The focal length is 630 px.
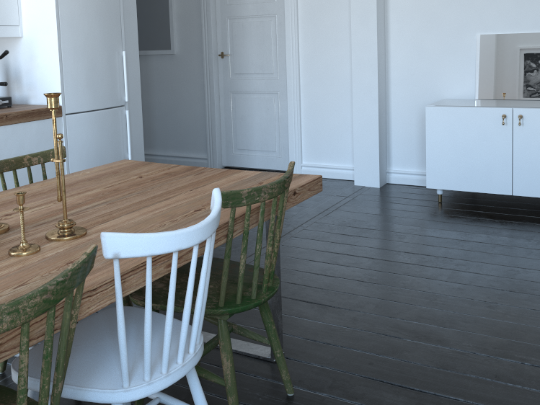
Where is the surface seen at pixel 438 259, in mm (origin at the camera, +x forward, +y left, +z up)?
(3638, -940, -313)

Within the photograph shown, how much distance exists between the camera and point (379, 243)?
393 cm

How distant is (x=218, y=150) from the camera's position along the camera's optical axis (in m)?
6.27

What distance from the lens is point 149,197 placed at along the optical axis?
225cm

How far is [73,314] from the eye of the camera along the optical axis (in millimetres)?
1363

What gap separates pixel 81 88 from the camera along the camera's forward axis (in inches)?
163

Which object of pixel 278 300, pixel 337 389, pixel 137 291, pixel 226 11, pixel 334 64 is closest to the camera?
pixel 137 291

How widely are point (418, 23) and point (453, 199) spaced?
1442 mm

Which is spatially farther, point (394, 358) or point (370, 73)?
point (370, 73)

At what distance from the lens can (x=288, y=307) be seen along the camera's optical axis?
3.09 meters

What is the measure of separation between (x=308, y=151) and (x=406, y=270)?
246 centimetres

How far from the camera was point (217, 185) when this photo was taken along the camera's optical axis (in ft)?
7.87

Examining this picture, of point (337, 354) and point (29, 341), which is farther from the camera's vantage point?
point (337, 354)

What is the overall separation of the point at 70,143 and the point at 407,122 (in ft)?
8.93

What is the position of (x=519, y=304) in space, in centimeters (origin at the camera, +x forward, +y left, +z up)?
(304, -115, -46)

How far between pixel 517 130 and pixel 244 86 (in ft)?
8.64

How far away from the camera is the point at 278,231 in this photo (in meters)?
2.10

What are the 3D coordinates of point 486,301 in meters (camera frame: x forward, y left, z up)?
(3.08, -1.01, -0.45)

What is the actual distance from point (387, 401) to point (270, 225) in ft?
2.57

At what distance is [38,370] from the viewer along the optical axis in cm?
167

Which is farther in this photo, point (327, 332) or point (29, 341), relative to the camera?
point (327, 332)

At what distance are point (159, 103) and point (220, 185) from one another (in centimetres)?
432

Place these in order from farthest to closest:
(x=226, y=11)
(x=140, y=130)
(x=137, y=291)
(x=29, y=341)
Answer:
(x=226, y=11) > (x=140, y=130) > (x=137, y=291) > (x=29, y=341)
